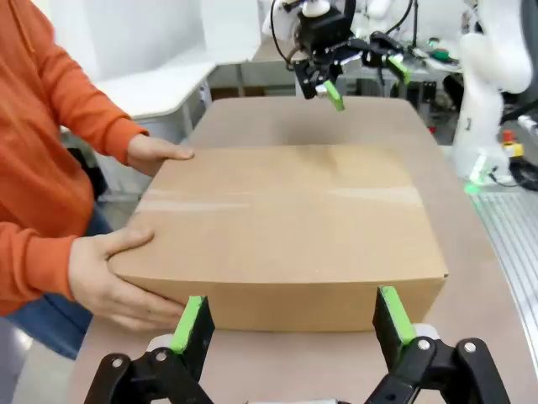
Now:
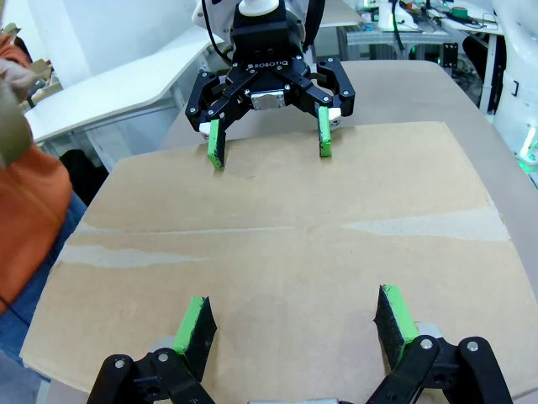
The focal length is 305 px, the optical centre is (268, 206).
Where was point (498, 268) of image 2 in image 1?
[409, 217]
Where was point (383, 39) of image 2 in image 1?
[369, 74]
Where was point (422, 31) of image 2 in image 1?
[404, 69]
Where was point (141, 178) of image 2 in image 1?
[192, 163]
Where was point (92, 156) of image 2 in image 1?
[87, 157]
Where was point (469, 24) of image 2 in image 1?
[448, 65]
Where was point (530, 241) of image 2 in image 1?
[456, 229]
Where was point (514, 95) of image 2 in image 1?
[467, 130]
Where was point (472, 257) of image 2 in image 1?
[394, 211]
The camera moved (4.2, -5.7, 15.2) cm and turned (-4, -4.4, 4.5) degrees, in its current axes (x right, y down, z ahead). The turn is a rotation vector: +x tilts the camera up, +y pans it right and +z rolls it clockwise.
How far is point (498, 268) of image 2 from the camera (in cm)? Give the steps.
Match in image 1: (409, 217)
Lens distortion: too large to triangulate
Depth by eye ≈ 13.6 cm
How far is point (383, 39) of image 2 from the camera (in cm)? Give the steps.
Match in image 1: (369, 74)
Lens distortion: too large to triangulate
Depth by eye ≈ 127.9 cm
